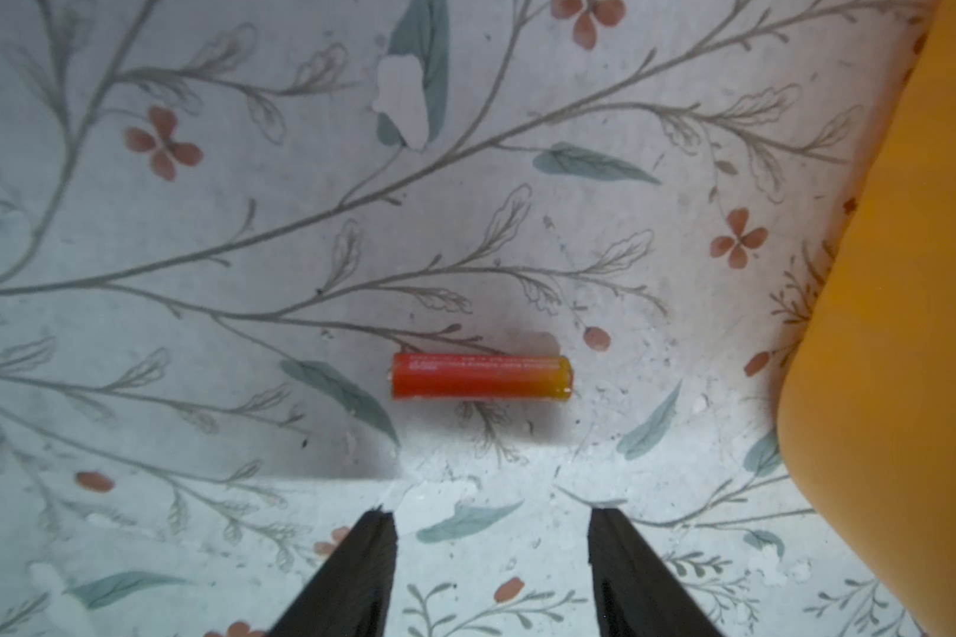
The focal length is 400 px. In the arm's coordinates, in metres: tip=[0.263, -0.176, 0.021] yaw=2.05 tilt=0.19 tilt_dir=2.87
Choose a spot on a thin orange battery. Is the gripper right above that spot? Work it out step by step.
Thin orange battery: at (441, 376)
Where the gripper would land: (497, 484)
Gap right in the image ≈ -0.013 m
Gap up in the image ≈ 0.033 m
Image right, in the arm's axes = (cos(yaw), sin(yaw)) = (cos(2.05), sin(2.05)) = (-0.461, 0.887)
Image up, in the arm's axes = (-sin(yaw), cos(yaw)) = (-0.887, -0.461)
Move = gap right × image right + gap up × image up = -0.013 × (-0.461, 0.887) + 0.033 × (-0.887, -0.461) = (-0.023, -0.027) m
Goal = tip + move = (0.263, -0.176) + (-0.023, -0.027) = (0.240, -0.203) m
Length of the move = √((-0.023)² + (-0.027)²) = 0.035 m
Lined up (within 0.02 m)? 0.035 ≥ 0.02, so no
